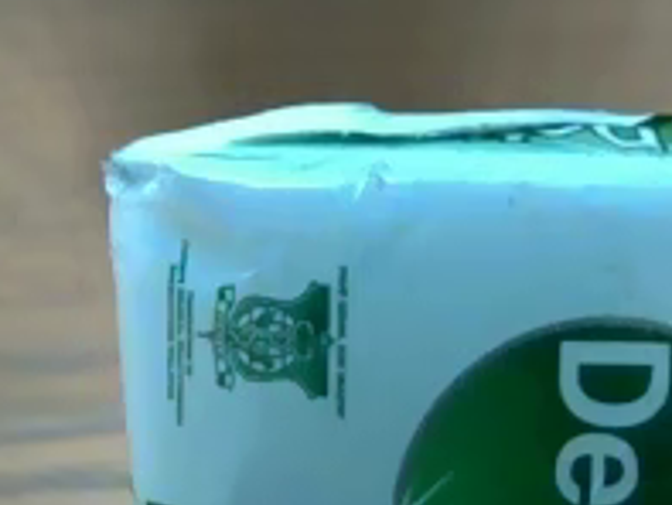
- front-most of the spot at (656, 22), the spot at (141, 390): The spot at (141, 390).
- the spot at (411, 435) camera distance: 2.8in.
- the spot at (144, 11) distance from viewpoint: 8.3in.
